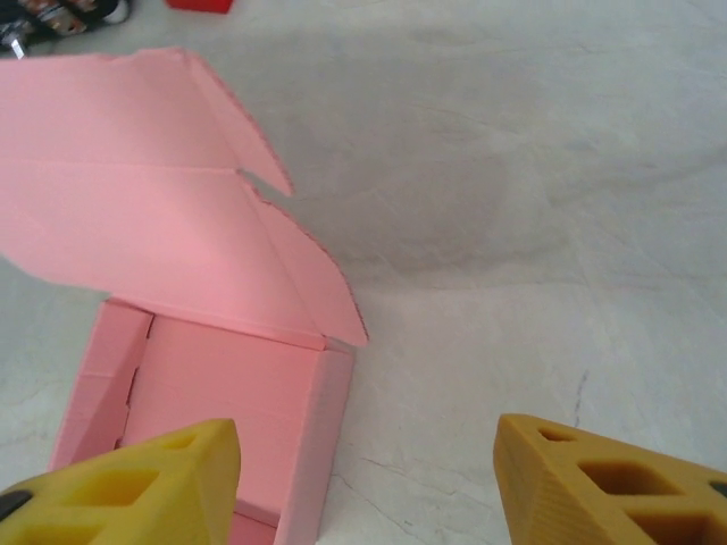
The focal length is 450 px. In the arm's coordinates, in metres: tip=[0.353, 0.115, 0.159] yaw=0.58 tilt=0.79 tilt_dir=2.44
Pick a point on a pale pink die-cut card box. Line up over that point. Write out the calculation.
Pale pink die-cut card box: at (228, 318)
Where the gripper would land: (446, 420)
Offset right in the image ≈ -0.114 m
Offset up in the image ≈ 0.056 m
Image right, in the arm's axes = (cos(yaw), sin(yaw)) = (cos(0.58), sin(0.58)) = (0.836, 0.548)
Image up, in the arm's axes = (-sin(yaw), cos(yaw)) = (-0.548, 0.836)
Move = offset right · image right + offset up · image up = -0.114 · (0.836, 0.548) + 0.056 · (-0.548, 0.836) = (-0.126, -0.016) m
Goal = tip + move = (0.353, 0.115) + (-0.126, -0.016) = (0.227, 0.099) m
Length of the move = √((-0.126)² + (-0.016)²) = 0.127 m
Lined up to begin with (within 0.02 m)? 0.127 ≥ 0.02, so no
